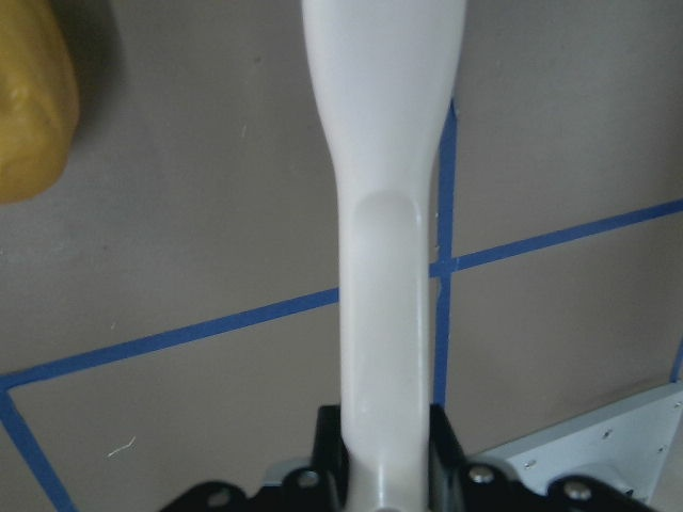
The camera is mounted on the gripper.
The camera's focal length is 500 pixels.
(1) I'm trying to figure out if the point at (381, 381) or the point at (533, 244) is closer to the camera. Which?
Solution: point at (381, 381)
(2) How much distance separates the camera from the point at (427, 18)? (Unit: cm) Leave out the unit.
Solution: 10.3
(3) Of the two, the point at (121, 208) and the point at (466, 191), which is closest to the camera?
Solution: point at (121, 208)
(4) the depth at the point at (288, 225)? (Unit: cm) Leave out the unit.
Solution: 25.1
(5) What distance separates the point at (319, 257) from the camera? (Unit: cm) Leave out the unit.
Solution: 26.5
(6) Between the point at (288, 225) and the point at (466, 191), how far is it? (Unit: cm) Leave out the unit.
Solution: 10.2
